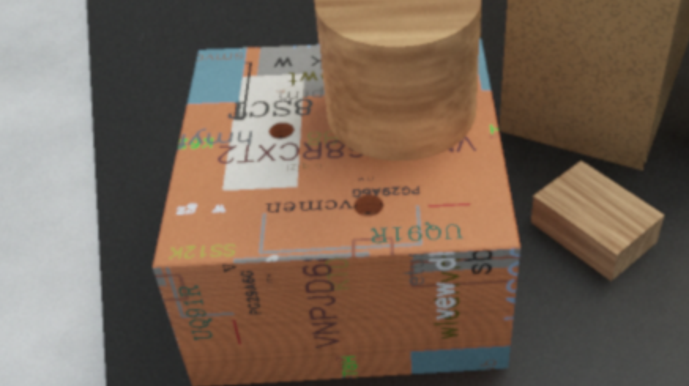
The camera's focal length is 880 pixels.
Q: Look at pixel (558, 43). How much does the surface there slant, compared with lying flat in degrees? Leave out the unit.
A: 90
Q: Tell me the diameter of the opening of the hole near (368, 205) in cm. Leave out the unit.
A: 0.9
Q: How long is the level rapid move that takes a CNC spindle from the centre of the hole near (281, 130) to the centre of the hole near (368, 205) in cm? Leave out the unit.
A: 4.4
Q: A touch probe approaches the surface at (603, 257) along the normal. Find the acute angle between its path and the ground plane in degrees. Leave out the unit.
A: 1
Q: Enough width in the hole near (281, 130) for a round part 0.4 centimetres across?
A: Yes
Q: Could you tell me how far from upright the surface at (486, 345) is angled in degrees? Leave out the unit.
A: 0
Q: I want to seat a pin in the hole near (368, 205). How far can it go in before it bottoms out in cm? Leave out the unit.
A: 0.7
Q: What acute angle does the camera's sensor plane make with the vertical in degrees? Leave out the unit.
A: 46
